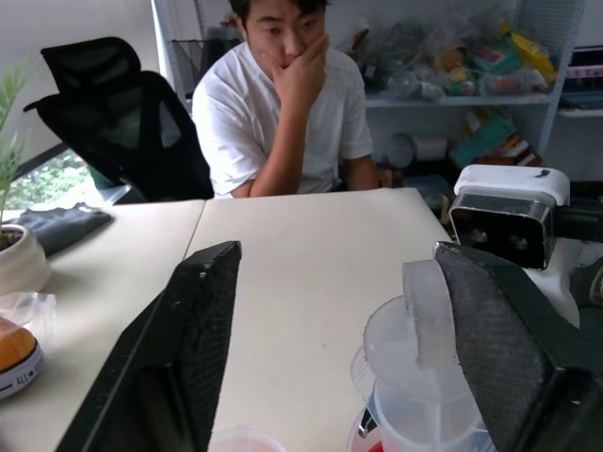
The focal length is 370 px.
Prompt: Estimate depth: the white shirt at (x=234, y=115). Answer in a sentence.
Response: The white shirt at (x=234, y=115) sits about 83.2 cm away.

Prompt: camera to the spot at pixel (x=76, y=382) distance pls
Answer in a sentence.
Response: I'd estimate 35.1 cm.

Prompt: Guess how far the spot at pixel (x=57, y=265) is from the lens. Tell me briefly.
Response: 52.5 cm or so.

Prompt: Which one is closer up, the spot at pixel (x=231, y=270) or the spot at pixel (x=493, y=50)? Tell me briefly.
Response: The spot at pixel (x=231, y=270), I think.

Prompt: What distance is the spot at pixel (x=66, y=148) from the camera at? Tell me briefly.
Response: Approximately 117.1 cm.

